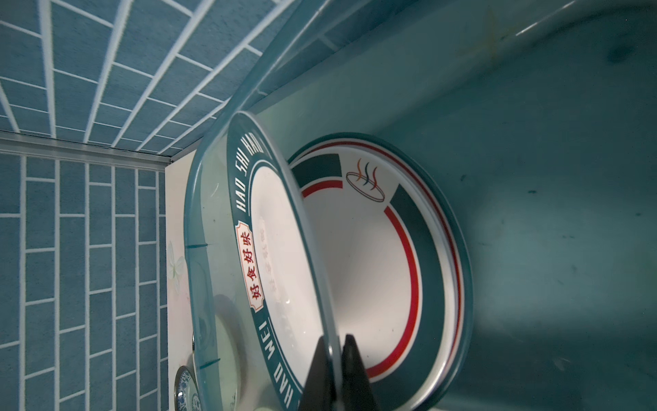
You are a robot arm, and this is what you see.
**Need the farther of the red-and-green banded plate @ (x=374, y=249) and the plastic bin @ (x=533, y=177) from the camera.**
red-and-green banded plate

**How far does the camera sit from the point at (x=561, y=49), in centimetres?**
12.0

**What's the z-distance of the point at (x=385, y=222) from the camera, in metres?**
0.161

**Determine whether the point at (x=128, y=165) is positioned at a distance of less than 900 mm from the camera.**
yes

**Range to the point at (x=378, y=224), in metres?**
0.166

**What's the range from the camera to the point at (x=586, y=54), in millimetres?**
114

